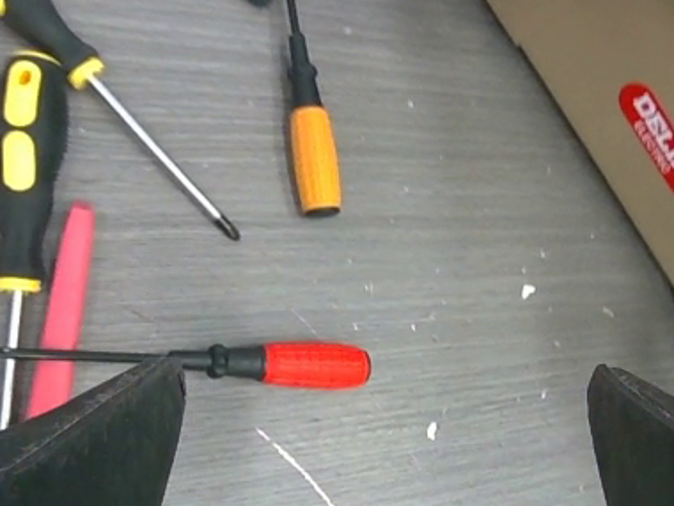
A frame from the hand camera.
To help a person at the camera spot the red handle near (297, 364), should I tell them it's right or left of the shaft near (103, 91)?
Right
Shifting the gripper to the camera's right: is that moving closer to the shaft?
No
